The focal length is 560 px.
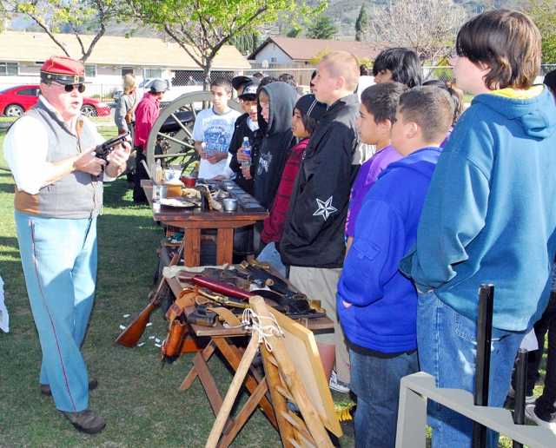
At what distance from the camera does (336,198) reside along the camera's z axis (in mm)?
3127

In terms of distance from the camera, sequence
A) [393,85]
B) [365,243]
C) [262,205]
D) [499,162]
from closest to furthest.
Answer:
1. [499,162]
2. [365,243]
3. [393,85]
4. [262,205]

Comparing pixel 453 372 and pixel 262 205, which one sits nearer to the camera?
pixel 453 372

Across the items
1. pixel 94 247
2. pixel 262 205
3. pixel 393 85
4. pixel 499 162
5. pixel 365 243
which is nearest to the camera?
pixel 499 162

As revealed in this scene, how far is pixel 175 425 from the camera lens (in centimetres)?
328

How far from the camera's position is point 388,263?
7.18 ft

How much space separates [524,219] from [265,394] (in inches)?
73.1

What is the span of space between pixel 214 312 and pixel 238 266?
2.70 ft

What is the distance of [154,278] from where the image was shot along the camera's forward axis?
17.8ft

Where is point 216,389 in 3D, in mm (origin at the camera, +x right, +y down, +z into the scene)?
(-358, 967, 3250)

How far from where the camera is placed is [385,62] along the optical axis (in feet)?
12.9

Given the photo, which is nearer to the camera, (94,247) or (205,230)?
(94,247)

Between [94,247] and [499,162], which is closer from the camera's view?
[499,162]

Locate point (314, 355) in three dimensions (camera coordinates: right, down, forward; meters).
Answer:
(0.15, 0.54, 2.28)

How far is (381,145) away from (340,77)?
2.22 feet

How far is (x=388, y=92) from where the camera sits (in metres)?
2.80

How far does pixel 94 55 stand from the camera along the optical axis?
41.7m

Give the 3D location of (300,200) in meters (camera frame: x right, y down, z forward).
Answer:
(0.13, -0.13, 3.16)

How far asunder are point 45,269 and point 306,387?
5.12 feet

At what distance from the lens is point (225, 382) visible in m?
3.87

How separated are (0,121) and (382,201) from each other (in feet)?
70.2

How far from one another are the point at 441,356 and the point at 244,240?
2.87 m

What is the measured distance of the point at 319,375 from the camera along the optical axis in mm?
2314
